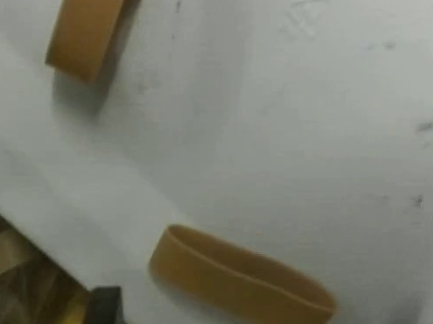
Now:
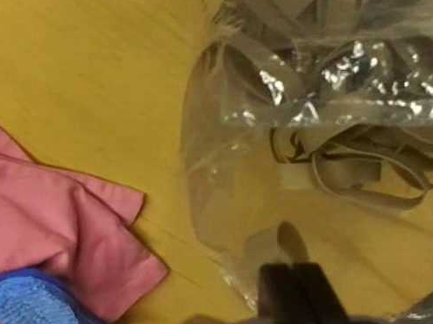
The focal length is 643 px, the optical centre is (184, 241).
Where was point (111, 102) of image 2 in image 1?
out of view
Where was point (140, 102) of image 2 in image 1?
out of view
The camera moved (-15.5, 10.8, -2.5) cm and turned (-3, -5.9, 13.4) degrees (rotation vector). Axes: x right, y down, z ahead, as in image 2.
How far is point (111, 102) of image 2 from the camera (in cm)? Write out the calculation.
Match in image 1: out of view, so can't triangulate
Depth ≈ 46.3 cm
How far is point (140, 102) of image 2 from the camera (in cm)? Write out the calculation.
Match in image 1: out of view, so can't triangulate
Depth ≈ 46.1 cm
